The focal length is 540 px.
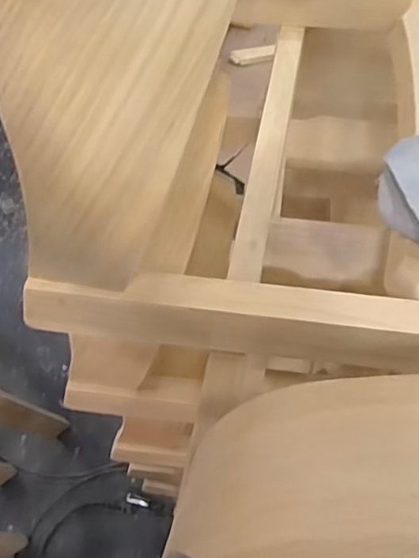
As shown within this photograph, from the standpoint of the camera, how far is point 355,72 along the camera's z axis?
83.6 centimetres

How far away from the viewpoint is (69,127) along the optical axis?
340 millimetres

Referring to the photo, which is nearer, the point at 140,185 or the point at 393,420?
the point at 393,420

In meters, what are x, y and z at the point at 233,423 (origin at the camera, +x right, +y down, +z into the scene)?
(0.015, 0.088, 0.330)

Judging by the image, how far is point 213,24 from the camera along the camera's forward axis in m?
0.377

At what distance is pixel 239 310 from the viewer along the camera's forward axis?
406 millimetres

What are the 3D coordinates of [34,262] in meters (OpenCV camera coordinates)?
(-0.129, -0.012, 0.409)

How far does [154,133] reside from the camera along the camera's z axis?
35.1 centimetres

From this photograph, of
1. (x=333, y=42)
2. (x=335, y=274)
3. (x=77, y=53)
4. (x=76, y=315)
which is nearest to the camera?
(x=77, y=53)

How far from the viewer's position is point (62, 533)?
56.47 inches

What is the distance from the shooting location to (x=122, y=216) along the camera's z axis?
1.193 ft

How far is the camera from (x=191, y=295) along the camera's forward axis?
41.7 centimetres

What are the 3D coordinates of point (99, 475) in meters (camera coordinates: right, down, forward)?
(-0.294, 0.532, 1.475)

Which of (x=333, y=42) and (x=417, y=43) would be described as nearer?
(x=417, y=43)

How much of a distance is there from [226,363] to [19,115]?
247 millimetres

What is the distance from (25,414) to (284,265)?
1.105 meters

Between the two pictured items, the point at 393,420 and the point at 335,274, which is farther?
the point at 335,274

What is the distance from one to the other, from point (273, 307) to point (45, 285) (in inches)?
6.88

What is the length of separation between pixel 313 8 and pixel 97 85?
0.456 m

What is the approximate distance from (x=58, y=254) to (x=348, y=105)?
59.8 cm

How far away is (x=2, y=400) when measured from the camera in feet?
4.399

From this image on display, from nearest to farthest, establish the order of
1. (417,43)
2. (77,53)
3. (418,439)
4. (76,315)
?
(418,439) < (77,53) < (76,315) < (417,43)

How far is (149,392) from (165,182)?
33.0 centimetres
